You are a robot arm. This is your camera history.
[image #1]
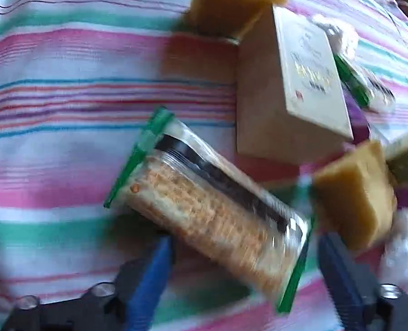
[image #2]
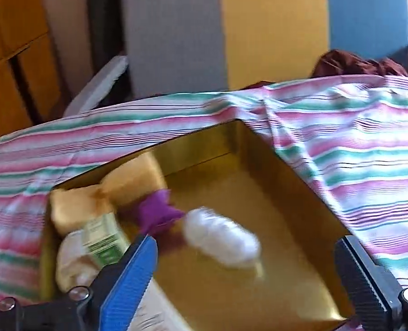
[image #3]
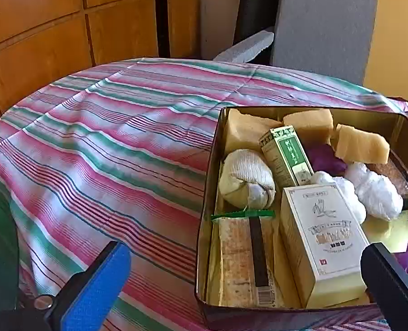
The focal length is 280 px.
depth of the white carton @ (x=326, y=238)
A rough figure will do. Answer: 18 cm
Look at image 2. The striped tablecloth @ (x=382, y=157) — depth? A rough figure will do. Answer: 33 cm
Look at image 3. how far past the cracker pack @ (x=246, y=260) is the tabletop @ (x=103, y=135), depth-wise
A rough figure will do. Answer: 22 cm
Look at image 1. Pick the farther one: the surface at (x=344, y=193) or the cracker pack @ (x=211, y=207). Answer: The surface at (x=344, y=193)
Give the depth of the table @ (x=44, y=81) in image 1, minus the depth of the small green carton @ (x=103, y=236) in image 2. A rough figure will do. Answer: -8 cm
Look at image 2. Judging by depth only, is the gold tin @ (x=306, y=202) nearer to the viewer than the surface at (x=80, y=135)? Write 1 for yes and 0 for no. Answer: 1
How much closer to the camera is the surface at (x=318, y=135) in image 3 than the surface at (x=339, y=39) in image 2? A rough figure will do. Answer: 52 cm
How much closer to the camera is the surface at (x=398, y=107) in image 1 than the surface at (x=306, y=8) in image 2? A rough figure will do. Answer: 53 cm
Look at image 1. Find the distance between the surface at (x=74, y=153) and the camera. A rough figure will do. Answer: 13 cm
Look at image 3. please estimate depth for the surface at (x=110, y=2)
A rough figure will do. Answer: 83 cm
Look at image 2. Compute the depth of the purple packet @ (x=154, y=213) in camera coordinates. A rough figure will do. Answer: 29 cm
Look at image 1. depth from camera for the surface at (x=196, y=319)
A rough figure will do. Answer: 13 cm
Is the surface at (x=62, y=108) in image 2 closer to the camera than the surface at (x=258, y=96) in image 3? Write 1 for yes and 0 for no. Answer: 0
